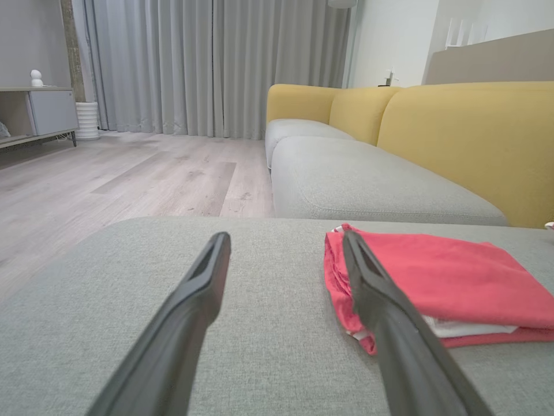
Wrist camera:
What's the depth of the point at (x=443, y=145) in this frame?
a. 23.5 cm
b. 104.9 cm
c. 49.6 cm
b. 104.9 cm
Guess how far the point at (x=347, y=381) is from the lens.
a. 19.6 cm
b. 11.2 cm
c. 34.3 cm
a. 19.6 cm
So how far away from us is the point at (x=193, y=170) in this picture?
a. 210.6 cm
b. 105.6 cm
a. 210.6 cm
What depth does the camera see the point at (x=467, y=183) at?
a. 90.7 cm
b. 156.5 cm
a. 90.7 cm
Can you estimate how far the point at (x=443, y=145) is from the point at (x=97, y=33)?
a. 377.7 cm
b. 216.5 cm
a. 377.7 cm
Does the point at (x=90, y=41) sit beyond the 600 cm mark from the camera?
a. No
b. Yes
a. No
